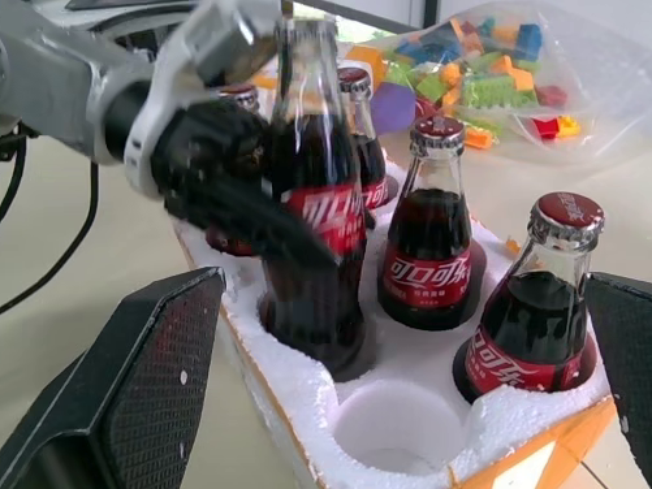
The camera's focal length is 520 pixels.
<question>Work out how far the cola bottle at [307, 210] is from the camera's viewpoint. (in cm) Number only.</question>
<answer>23.4</answer>
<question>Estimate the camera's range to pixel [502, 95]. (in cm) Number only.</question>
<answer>60.6</answer>
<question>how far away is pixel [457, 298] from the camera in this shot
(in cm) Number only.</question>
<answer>29.8</answer>
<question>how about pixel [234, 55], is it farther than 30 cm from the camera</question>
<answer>No.</answer>
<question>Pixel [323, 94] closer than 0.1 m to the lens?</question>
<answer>No.</answer>
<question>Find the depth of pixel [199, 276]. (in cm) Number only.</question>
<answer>9.1</answer>
